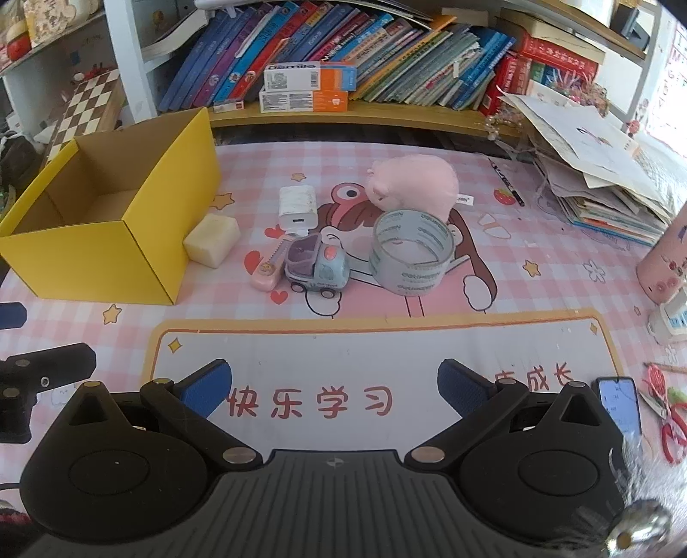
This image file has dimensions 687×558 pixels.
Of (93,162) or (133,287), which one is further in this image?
(93,162)

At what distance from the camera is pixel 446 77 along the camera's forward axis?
460 mm

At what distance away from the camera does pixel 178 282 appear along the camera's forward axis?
30.5 cm

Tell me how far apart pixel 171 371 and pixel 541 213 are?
1.699 ft

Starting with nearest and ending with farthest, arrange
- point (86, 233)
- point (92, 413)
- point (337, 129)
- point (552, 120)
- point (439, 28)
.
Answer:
point (92, 413) < point (86, 233) < point (552, 120) < point (439, 28) < point (337, 129)

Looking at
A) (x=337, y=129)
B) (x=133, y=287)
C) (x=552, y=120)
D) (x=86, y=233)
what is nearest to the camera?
(x=86, y=233)

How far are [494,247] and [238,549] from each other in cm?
39.4

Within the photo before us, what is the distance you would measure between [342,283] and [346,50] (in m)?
0.411

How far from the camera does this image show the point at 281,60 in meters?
0.443

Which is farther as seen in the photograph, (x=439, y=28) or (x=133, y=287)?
(x=439, y=28)

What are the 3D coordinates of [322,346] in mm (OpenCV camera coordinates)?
(-9, 52, 277)

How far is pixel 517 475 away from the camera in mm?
43

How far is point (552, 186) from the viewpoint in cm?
37.3

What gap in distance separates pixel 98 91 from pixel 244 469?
666mm

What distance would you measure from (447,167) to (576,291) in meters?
0.227

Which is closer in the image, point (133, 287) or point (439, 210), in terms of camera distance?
point (133, 287)

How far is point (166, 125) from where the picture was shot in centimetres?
33.5

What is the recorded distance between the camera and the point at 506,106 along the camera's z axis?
48.2 centimetres

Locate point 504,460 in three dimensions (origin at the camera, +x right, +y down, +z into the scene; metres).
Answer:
(0.033, 0.033, 0.048)

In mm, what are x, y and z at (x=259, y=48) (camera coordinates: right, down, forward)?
(-125, -402, 420)

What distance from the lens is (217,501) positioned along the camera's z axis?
0.135 ft

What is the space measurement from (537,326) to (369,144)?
0.373 metres

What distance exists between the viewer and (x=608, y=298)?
0.311 metres
